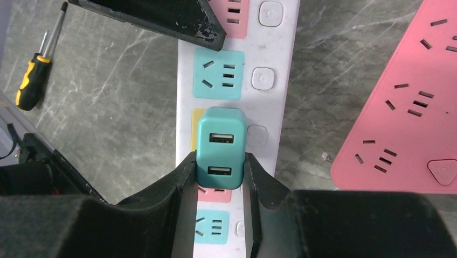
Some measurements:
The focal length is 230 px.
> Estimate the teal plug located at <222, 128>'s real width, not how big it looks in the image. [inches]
roughly 1.1 inches
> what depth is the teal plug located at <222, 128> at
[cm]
roughly 12.7 centimetres
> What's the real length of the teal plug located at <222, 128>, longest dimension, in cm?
roughly 4.8 centimetres
